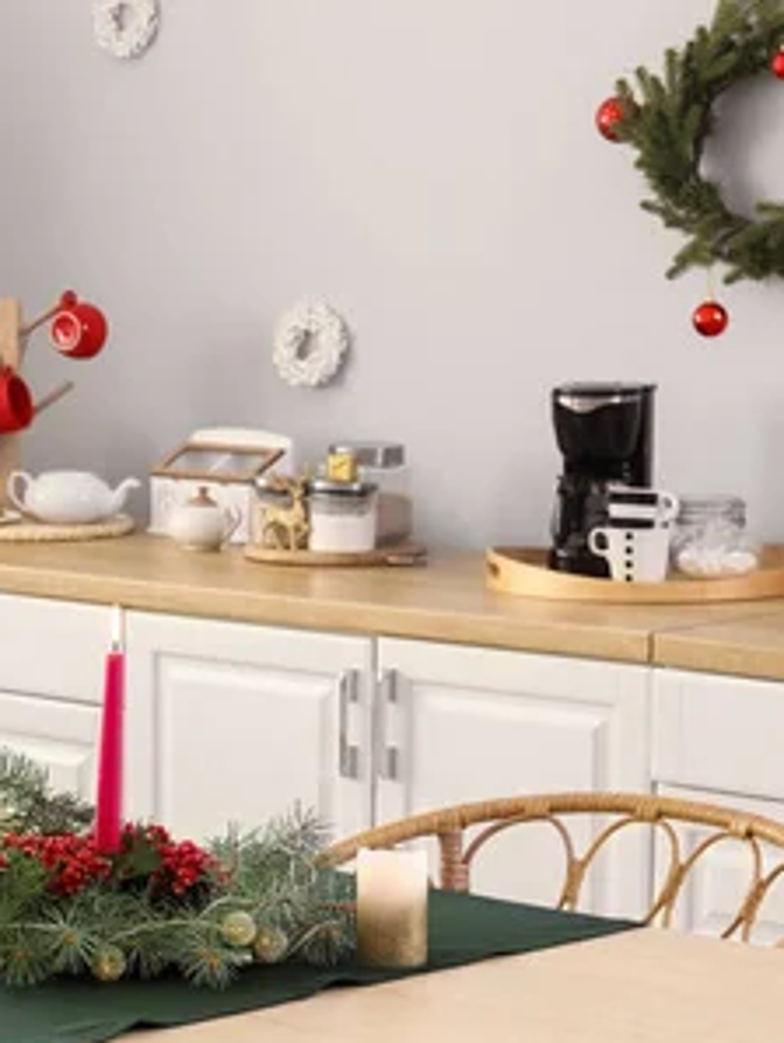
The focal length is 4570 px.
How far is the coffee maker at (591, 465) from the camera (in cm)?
603.4
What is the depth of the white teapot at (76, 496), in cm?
697.8
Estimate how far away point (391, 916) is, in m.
3.71
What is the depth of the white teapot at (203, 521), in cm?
675.5
